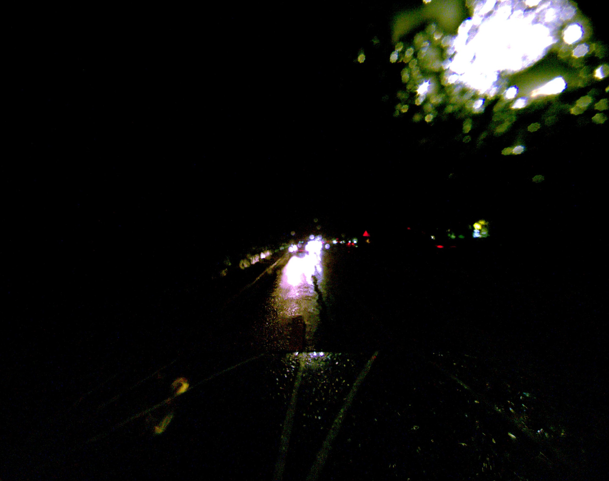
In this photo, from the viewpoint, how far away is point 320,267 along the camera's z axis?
13022mm

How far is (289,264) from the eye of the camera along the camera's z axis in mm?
15161

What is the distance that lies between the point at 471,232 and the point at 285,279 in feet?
242

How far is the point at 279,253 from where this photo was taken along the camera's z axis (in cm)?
2299

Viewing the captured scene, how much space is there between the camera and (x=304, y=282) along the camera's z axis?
8561mm

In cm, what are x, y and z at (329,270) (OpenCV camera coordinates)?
(132, 148, 1160)

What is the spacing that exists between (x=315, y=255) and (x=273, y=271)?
11455mm

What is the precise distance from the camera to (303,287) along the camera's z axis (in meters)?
7.71

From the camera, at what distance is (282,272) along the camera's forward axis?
37.7 ft

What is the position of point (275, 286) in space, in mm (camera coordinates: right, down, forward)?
(-1132, 1639, 8092)

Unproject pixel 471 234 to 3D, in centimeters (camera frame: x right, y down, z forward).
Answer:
(4898, -238, 6308)

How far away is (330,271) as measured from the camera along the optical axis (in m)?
11.4

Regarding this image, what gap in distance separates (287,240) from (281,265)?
25745 mm

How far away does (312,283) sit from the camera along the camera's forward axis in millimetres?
8364

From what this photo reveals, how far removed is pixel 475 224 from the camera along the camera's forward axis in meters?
68.7
